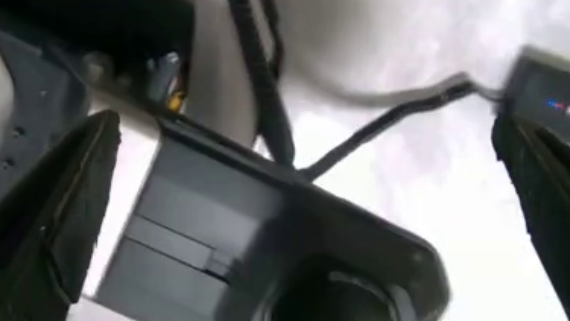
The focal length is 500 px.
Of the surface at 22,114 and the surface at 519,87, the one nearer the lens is the surface at 22,114.
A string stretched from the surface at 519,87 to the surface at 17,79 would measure 0.650 meters.
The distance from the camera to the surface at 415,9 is 0.728 meters.
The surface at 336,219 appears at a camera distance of 0.351 meters.
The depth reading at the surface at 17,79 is 0.342 meters.
